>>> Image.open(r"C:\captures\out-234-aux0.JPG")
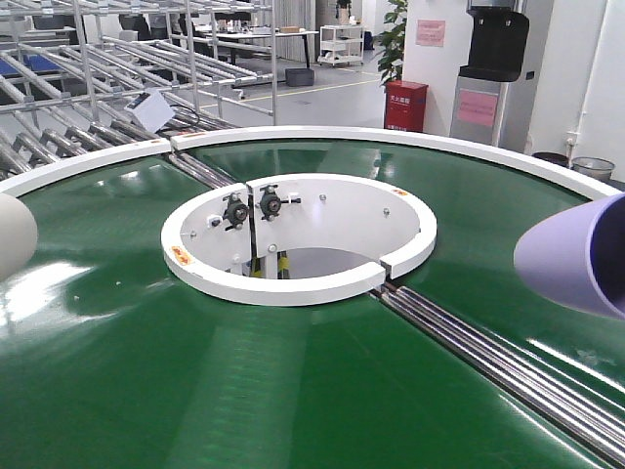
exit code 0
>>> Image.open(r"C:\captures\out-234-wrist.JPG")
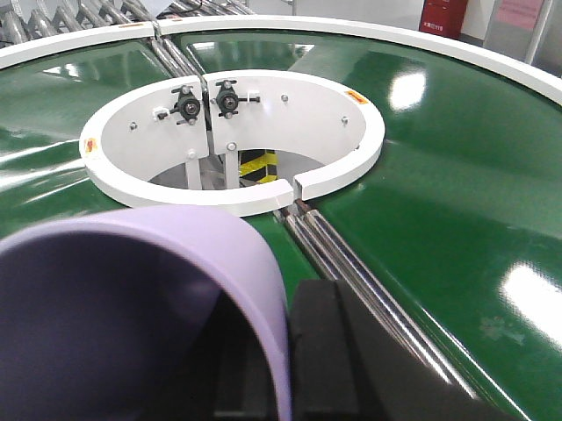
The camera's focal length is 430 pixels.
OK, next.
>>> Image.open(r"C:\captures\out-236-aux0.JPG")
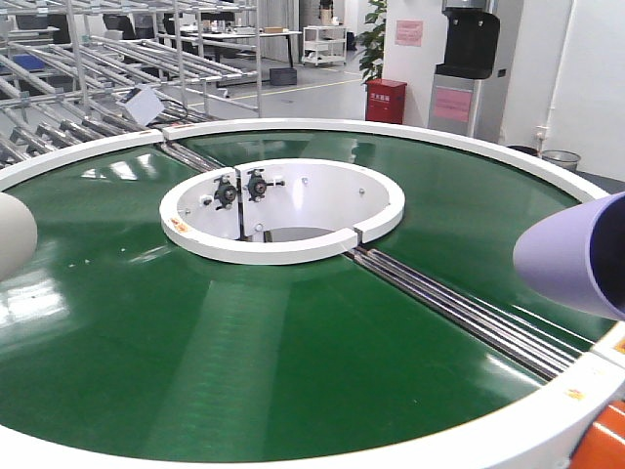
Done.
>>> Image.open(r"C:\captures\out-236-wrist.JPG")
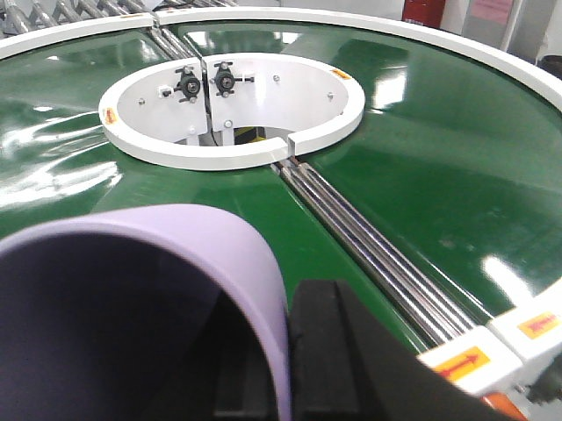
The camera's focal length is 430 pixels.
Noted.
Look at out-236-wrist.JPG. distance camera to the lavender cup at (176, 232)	4.0 inches
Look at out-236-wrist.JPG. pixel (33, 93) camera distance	45.4 inches
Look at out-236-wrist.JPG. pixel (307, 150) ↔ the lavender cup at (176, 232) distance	32.4 inches
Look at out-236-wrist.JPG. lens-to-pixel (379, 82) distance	49.4 inches
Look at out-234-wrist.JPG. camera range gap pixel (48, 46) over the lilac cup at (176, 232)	49.7 inches
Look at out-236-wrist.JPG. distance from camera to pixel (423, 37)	60.6 inches
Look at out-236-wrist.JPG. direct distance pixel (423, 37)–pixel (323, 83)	21.6 inches
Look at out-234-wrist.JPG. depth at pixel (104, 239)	5.7 inches
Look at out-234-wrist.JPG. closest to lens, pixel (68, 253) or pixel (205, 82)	Pixel (68, 253)
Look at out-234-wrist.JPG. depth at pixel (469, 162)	35.3 inches
